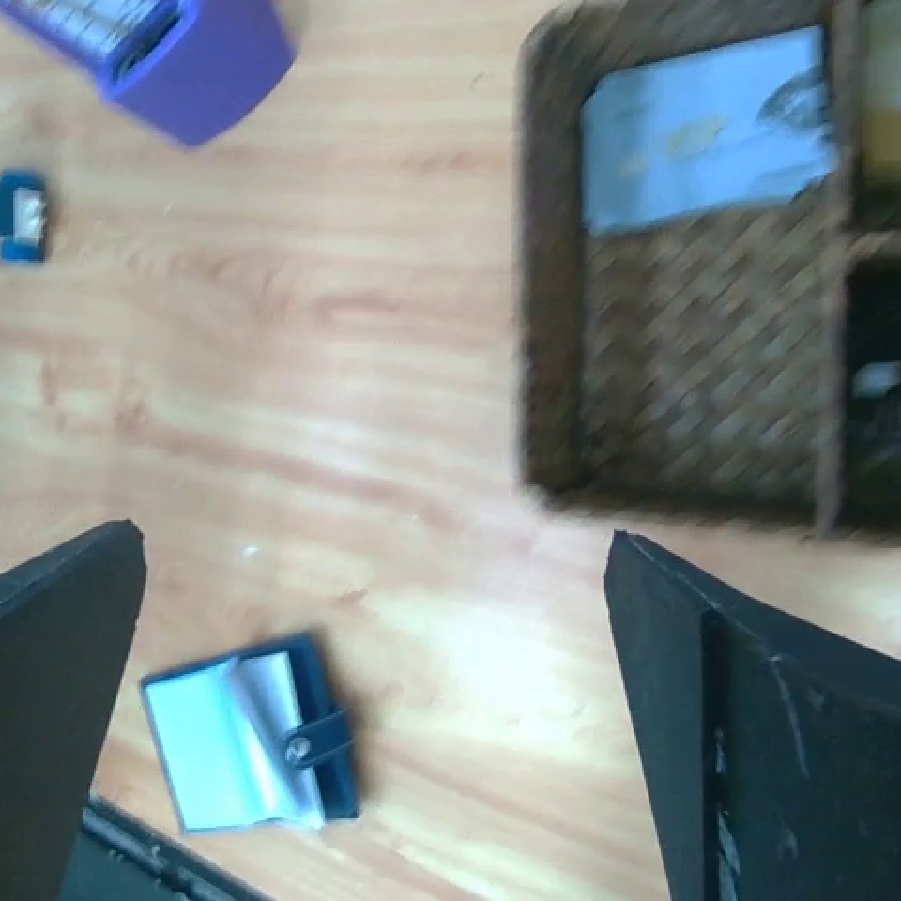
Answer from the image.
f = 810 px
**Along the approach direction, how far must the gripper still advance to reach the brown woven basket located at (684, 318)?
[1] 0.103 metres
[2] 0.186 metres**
2

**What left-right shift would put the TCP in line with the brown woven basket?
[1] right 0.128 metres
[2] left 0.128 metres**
1

